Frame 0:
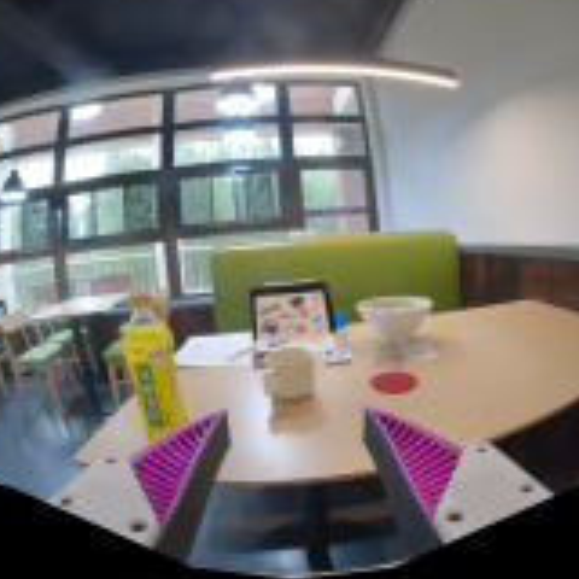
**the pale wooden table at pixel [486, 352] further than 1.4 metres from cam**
no

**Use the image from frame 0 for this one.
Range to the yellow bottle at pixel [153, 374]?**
It's 0.36 metres away.

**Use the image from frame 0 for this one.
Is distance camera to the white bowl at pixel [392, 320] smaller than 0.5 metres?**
no

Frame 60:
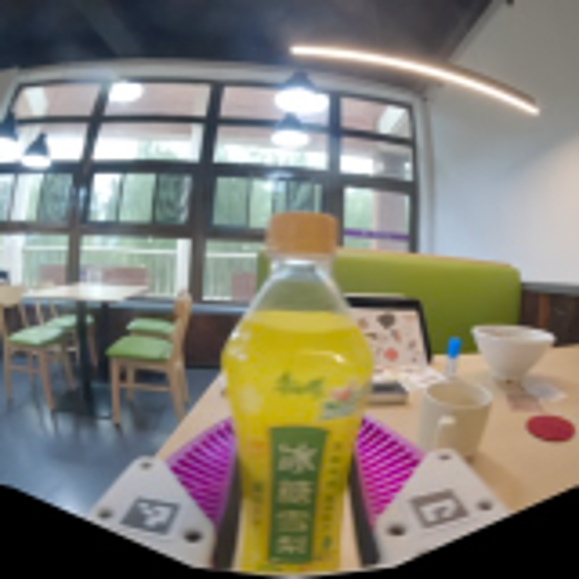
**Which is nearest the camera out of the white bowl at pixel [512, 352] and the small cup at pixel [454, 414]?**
The small cup sits closer.

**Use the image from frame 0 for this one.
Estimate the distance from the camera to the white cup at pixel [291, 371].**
Maybe 0.52 metres.

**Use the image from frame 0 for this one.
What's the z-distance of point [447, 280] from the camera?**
1.60 metres from the camera.

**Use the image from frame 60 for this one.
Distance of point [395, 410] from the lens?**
About 0.44 metres.

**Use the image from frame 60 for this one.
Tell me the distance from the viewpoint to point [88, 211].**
It's roughly 2.69 metres from the lens.

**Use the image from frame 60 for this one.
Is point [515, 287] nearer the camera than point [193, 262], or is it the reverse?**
It looks like point [515, 287] is nearer.

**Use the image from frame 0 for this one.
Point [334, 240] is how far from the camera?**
Point [334, 240] sits about 1.55 metres away.

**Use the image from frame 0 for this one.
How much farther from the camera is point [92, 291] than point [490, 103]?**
1.71 metres behind.

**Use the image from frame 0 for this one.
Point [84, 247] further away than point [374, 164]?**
no

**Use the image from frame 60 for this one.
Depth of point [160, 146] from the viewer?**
Around 2.83 metres.

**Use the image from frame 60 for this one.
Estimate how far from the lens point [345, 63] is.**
I'd estimate 2.71 metres.

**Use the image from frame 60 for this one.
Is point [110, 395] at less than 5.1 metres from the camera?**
yes

